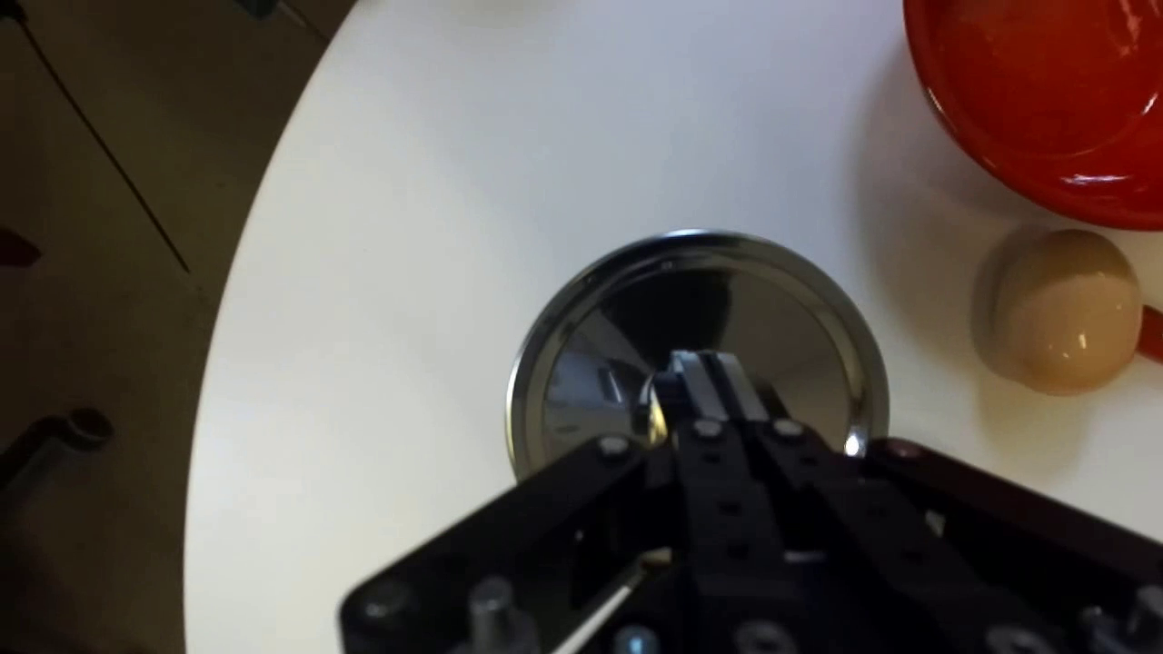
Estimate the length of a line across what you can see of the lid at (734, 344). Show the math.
Physical span ~ 9.9 cm
Edges: (516, 360), (871, 335)
Apparent span = sqrt((871 - 516)**2 + (360 - 335)**2) = 356 px
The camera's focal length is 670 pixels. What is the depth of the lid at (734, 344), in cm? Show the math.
Depth = focal length * physical span / apparent span = 670 * 9.9 / 356 = 18.6 cm
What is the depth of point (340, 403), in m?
0.305
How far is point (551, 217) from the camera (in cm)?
29.3
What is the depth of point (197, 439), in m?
0.314
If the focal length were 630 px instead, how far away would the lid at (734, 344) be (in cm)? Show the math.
Depth = focal length * physical span / apparent span = 630 * 9.9 / 356 = 17.5 cm
